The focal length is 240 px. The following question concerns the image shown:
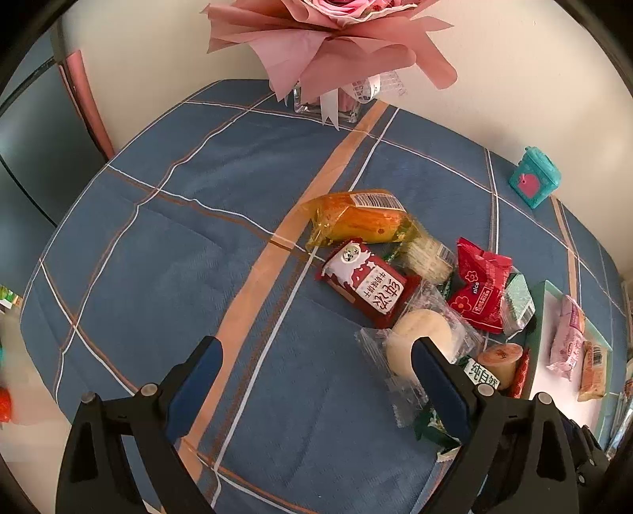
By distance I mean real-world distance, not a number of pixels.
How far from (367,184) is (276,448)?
287 millimetres

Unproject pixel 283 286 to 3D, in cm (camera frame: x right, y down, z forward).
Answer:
(-2.8, 1.2, 21.4)

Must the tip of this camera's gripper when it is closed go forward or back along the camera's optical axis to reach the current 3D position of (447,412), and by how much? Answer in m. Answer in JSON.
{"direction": "back", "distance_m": 0.062}

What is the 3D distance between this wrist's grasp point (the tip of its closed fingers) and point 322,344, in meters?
0.069

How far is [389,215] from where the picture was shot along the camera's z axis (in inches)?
7.97

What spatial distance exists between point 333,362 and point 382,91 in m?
0.312

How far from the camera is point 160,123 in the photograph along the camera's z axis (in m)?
0.349

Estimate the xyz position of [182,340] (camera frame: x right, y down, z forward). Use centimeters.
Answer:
(-11.8, 6.1, 18.7)

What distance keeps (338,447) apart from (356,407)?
0.038m

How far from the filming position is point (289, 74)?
21.2 centimetres

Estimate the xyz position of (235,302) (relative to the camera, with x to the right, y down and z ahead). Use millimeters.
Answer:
(-71, 27, 205)

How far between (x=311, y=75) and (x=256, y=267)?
238mm

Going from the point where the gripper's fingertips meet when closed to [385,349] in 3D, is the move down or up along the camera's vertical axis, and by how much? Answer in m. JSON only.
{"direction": "down", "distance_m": 0.021}

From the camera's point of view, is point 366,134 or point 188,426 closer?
point 188,426

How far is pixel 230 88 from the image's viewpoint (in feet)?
1.343

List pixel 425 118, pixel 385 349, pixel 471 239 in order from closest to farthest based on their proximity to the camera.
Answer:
pixel 385 349 < pixel 471 239 < pixel 425 118

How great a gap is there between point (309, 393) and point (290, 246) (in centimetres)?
13.5

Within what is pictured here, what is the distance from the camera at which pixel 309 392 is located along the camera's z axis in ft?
0.581

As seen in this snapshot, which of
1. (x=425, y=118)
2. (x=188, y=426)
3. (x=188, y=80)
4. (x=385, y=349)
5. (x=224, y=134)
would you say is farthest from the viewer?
(x=188, y=80)

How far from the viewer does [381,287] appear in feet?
0.637

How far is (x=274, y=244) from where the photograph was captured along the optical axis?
9.11 inches

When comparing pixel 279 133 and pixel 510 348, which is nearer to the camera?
pixel 510 348

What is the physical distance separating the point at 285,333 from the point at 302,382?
0.043 metres

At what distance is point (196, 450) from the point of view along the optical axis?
0.146m

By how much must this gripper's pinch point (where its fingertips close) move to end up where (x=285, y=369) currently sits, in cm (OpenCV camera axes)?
(-2.4, 4.4, 5.3)

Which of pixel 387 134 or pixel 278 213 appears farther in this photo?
pixel 387 134

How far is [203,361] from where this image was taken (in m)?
0.083
